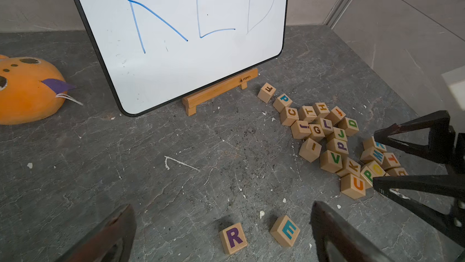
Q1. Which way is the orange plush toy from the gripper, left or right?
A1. Easy: left.

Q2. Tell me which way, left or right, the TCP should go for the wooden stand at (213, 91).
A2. Easy: left.

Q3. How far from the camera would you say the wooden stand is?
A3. It's about 0.378 m away.

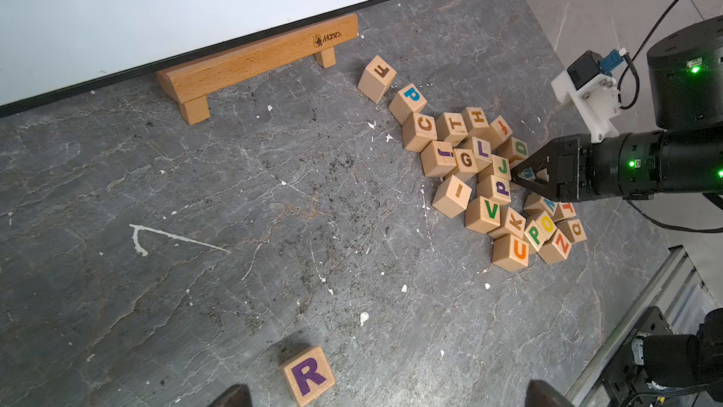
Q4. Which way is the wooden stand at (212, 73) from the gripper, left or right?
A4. Easy: left.

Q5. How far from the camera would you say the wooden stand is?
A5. It's about 0.224 m away.

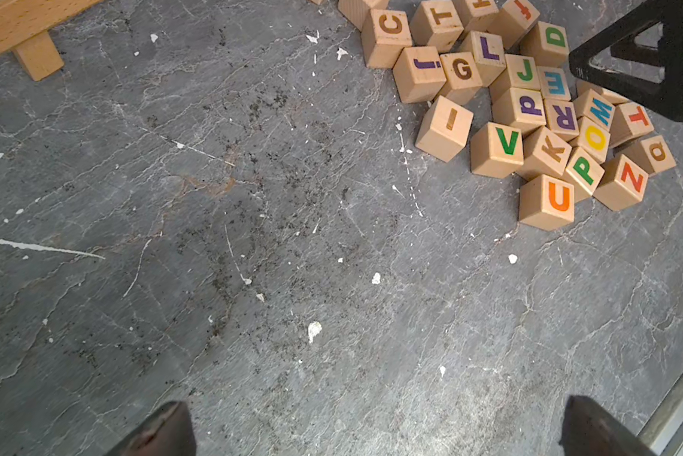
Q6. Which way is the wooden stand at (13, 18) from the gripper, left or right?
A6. Easy: left.

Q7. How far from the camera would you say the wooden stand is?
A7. It's about 0.202 m away.

